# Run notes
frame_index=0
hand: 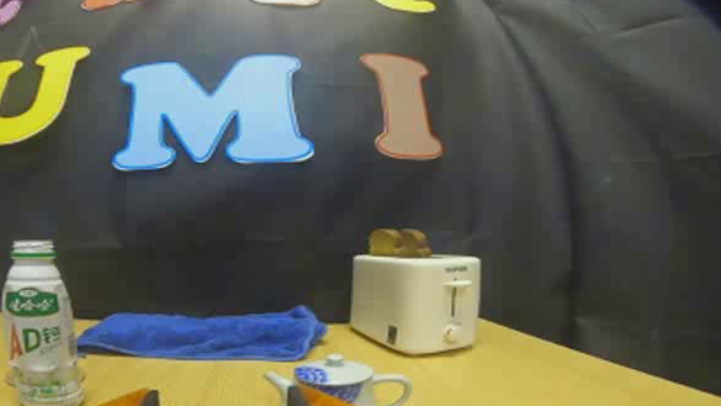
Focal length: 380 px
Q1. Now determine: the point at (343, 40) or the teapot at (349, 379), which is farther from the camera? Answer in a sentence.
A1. The point at (343, 40) is deeper.

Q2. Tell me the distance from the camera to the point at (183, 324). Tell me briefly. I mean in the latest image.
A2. 47 cm.

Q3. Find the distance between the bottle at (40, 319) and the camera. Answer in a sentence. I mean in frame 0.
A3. Its depth is about 19 cm.

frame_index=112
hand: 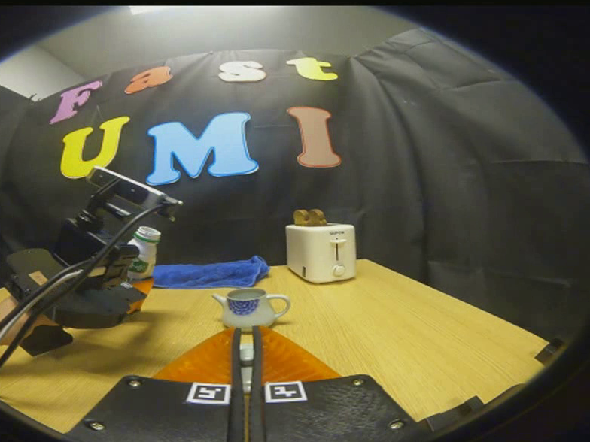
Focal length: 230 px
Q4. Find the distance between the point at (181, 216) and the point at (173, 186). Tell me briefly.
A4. Around 12 cm.

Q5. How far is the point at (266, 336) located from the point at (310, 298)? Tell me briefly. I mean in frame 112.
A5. Approximately 34 cm.

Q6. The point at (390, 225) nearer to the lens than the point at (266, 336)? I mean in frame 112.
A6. No

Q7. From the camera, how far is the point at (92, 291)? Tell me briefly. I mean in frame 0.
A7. Estimated at 53 cm.

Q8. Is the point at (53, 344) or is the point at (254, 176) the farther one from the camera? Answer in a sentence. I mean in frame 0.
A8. My answer is the point at (254, 176).

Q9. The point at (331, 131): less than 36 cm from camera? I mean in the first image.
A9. No

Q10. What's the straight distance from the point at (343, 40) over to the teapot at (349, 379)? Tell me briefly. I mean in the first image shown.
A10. Close to 77 cm.

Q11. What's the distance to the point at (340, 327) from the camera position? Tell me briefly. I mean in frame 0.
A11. About 65 cm.

